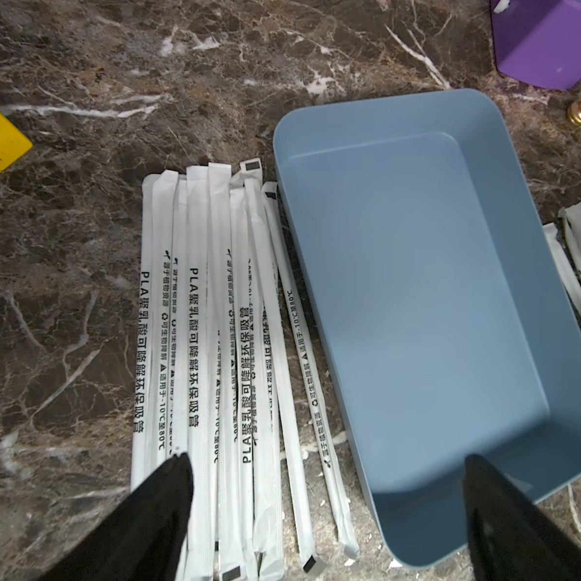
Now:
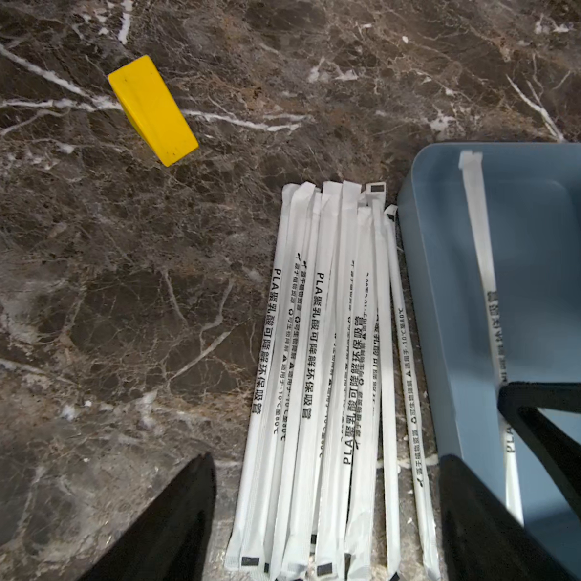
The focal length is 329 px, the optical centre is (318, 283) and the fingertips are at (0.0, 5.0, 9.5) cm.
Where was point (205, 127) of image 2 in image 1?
[40, 123]
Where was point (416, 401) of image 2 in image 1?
[315, 383]
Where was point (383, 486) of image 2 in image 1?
[288, 476]
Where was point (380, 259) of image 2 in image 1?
[260, 242]
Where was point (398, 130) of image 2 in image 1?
[271, 99]
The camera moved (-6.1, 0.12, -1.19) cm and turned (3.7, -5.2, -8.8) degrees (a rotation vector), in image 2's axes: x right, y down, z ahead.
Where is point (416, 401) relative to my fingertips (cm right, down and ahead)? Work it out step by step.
Match in image 1: (315, 383)
Lens distortion: small
With the camera's turn undone = (315, 383) rotated by (-3.7, 5.2, 8.8) degrees = (328, 407)
Disparity in x = 328 - 416 = -88 px
Pixels from centre = 328 - 318 = 10 px
Depth = (focal length × move right - pixels from centre × move ahead) / disparity = (329 × (-6.1) - 10 × (-1.19)) / (-88) = (-2006.9 - (-11.9)) / (-88) = -1995 / (-88) = 22.7 cm
Right of the camera ≈ 6.7 cm
Down from the camera ≈ 7.6 cm
From the fingertips = (right, down, depth) - fingertips = (6.7, 7.6, 22.7) - (0.0, 5.0, 9.5) = (6.7, 2.6, 13.2) cm
If I closed now, would that point be between the fingertips? no
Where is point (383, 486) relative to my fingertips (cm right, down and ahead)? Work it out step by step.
Match in image 1: (288, 476)
Lens distortion: small
With the camera's turn undone = (288, 476) rotated by (-3.7, 5.2, 8.8) degrees = (285, 499)
Disparity in x = 285 - 383 = -98 px
Pixels from centre = 285 - 318 = -33 px
Depth = (focal length × move right - pixels from centre × move ahead) / disparity = (329 × (-6.1) - (-33) × (-1.19)) / (-98) = (-2006.9 - 39.27) / (-98) = -2046.17 / (-98) = 20.9 cm
Right of the camera ≈ 4.2 cm
Down from the camera ≈ 12.1 cm
From the fingertips = (right, down, depth) - fingertips = (4.2, 12.1, 20.9) - (0.0, 5.0, 9.5) = (4.2, 7.1, 11.4) cm
If I closed now, would that point be between the fingertips? no
